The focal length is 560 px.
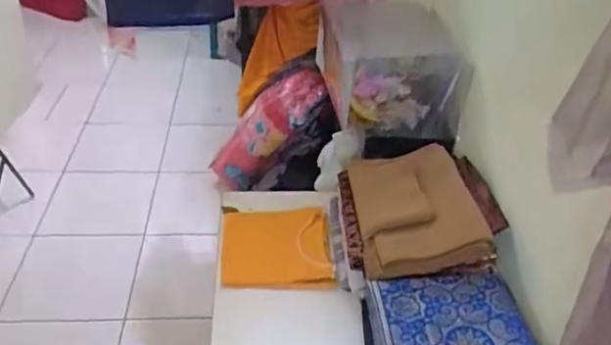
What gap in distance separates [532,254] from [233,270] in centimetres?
64.5

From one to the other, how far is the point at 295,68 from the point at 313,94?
0.576ft

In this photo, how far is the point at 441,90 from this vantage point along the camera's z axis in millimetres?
1048

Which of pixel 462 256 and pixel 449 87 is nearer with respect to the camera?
pixel 462 256

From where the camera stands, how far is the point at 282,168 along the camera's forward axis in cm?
227.5

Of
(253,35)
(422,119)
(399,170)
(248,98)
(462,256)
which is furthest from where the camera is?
(248,98)

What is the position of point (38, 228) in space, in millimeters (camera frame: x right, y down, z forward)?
(-1028, 217, 2157)

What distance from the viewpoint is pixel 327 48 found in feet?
3.704

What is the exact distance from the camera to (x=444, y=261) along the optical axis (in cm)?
89.7

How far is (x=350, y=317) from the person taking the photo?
0.925 m

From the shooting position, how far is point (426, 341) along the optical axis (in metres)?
0.807

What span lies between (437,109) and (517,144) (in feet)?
0.701

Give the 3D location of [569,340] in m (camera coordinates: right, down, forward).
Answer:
(0.335, 0.213, 0.712)

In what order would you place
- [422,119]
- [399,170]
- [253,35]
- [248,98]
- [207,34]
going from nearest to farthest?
[399,170] < [422,119] < [253,35] < [248,98] < [207,34]

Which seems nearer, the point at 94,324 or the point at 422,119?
the point at 422,119

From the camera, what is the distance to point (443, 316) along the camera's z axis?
84.5 centimetres

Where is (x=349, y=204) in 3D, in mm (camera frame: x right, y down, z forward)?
(80, 59, 1033)

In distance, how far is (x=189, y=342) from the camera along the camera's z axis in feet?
5.902

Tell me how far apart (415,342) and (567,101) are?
0.403 metres

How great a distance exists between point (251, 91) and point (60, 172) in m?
1.009

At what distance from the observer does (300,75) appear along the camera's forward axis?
77.41 inches

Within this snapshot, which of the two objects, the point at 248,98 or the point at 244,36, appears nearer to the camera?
the point at 244,36

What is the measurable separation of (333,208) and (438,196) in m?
0.261
